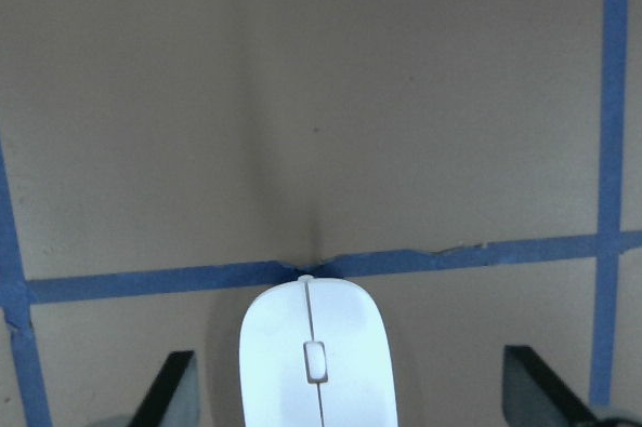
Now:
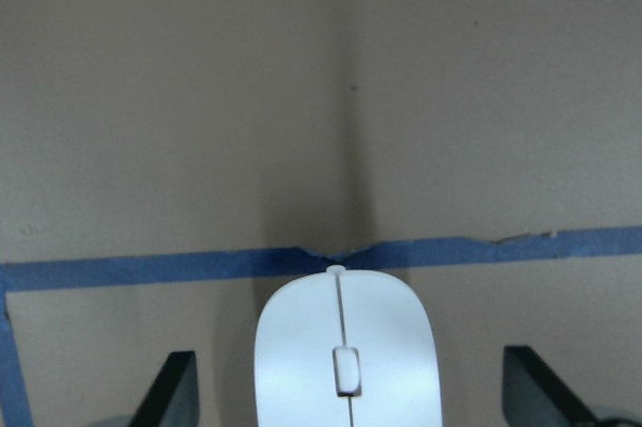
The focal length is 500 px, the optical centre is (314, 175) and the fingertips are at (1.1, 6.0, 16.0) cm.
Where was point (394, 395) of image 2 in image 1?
[355, 380]
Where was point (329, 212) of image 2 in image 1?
[299, 231]
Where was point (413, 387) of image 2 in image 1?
[370, 374]
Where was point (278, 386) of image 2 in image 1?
[259, 376]
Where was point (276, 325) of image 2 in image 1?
[257, 326]
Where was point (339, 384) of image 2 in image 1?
[309, 373]
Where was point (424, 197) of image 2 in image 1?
[376, 217]
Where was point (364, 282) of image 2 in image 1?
[329, 288]
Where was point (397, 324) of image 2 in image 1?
[357, 322]
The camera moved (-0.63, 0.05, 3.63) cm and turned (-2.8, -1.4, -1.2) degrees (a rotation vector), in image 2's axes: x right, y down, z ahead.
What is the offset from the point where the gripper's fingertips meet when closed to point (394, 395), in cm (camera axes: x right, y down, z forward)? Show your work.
Match in image 1: (355, 380)
Lens distortion: small
Without the rotation = (355, 380) rotated by (2.8, 1.4, 1.2) degrees = (362, 353)
Disparity in y = 353 - 395 = -42 px
Pixels from centre = 353 - 175 = 178 px
Depth = (focal length * move down - pixels from centre * move ahead) / disparity = (500 * 0.05 - 178 * 3.63) / (-42) = (25 - 646.14) / (-42) = -621.14 / (-42) = 14.8 cm
Right of the camera = (x - centre x) * depth / focal length = (394 - 314) * 14.8 / 500 = 2.4 cm
Down from the camera = (y - centre y) * depth / focal length = (395 - 175) * 14.8 / 500 = 6.5 cm
From the fingertips = (right, down, depth) - fingertips = (2.4, 6.5, 14.8) - (1.1, 6.0, 16.0) = (1.3, 0.5, -1.2) cm
Would closing now pinch that exact spot? yes
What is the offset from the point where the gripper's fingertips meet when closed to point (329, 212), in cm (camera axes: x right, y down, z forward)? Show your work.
Match in image 1: (299, 231)
Lens distortion: small
Without the rotation = (299, 231) rotated by (2.8, 1.4, 1.2) degrees = (310, 206)
Disparity in x = 310 - 329 = -19 px
Pixels from centre = 310 - 314 = -4 px
Depth = (focal length * move right - pixels from centre * move ahead) / disparity = (500 * (-0.63) - (-4) * 3.63) / (-19) = (-315 - (-14.52)) / (-19) = -300.48 / (-19) = 15.8 cm
Right of the camera = (x - centre x) * depth / focal length = (329 - 314) * 15.8 / 500 = 0.5 cm
Down from the camera = (y - centre y) * depth / focal length = (212 - 175) * 15.8 / 500 = 1.2 cm
From the fingertips = (right, down, depth) - fingertips = (0.5, 1.2, 15.8) - (1.1, 6.0, 16.0) = (-0.6, -4.8, -0.2) cm
Would closing now pinch that exact spot? no
